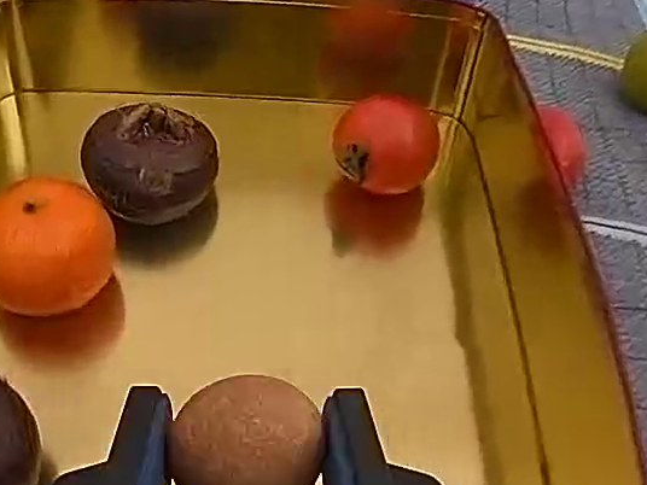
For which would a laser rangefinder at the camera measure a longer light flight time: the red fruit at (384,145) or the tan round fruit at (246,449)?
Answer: the red fruit
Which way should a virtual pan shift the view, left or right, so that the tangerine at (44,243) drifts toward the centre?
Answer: left
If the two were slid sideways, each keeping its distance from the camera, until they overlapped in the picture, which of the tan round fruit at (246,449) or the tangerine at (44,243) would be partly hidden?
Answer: the tangerine
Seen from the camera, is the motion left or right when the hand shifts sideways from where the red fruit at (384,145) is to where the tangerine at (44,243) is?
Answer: left
